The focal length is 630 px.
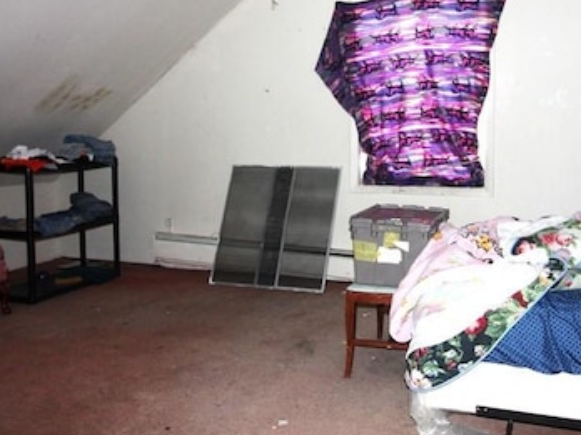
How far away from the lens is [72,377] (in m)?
3.21

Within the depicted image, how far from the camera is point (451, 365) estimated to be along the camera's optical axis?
88.2 inches

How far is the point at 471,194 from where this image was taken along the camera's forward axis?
4339 millimetres

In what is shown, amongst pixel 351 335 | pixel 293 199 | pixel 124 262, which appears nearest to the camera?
pixel 351 335

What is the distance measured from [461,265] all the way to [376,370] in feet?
2.92

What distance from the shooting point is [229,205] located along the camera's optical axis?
4999mm

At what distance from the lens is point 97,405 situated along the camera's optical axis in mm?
2882

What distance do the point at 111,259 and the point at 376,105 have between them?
2.73 m

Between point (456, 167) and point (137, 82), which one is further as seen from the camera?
point (137, 82)

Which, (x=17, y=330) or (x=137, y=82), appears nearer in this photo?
(x=17, y=330)

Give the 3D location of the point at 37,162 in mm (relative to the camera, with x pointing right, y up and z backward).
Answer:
(-1688, 380, -4504)

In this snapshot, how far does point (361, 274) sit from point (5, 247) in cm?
341

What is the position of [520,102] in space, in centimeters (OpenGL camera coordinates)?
(157, 79, -413)

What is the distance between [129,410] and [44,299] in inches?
78.9

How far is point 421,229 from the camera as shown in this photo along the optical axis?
3.11 m

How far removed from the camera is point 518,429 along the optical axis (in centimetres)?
247

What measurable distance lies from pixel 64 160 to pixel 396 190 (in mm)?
2394

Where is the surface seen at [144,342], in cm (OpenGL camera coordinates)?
(-79, -69, -366)

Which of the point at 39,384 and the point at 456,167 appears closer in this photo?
the point at 39,384

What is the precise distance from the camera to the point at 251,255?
481 centimetres

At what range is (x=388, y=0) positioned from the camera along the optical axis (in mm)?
4347

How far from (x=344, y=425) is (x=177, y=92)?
3407 millimetres

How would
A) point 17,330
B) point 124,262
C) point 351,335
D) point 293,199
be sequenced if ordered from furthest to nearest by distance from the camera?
point 124,262, point 293,199, point 17,330, point 351,335
